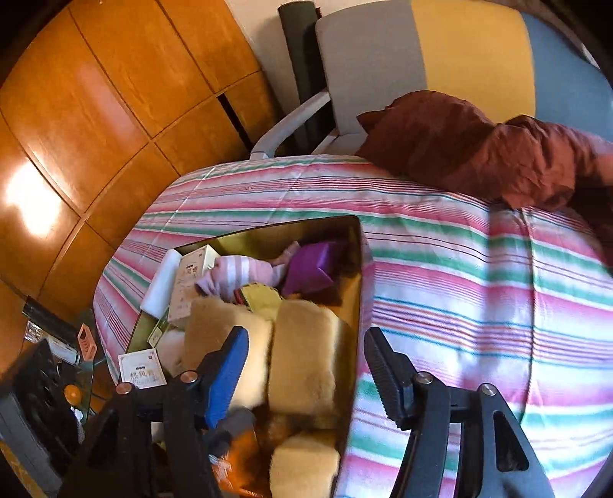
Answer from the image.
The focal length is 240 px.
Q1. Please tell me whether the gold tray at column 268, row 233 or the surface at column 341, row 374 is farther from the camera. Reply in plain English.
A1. The gold tray at column 268, row 233 is farther.

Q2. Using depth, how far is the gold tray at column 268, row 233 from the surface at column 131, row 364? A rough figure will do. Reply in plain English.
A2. Best guess: 22 centimeters.

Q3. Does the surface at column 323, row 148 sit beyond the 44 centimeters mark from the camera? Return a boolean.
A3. True

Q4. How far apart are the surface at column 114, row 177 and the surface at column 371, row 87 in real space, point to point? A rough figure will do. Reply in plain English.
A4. 96 centimeters

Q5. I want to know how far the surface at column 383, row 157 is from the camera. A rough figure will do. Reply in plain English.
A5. 30 centimeters, roughly.

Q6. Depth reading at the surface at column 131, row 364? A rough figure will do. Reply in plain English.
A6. Roughly 19 centimeters from the viewpoint.

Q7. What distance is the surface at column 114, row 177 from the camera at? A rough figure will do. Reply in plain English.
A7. It's 59 centimeters away.

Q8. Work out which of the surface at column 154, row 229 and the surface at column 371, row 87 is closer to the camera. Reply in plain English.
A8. The surface at column 154, row 229 is closest.

